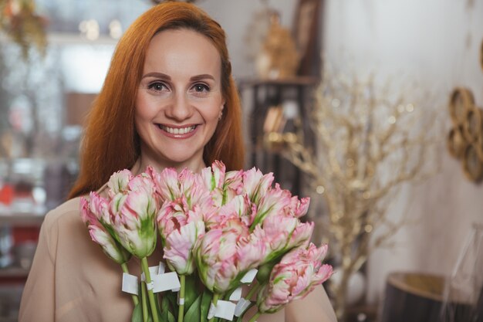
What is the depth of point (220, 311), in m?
0.947
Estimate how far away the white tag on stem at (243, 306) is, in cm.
101.0
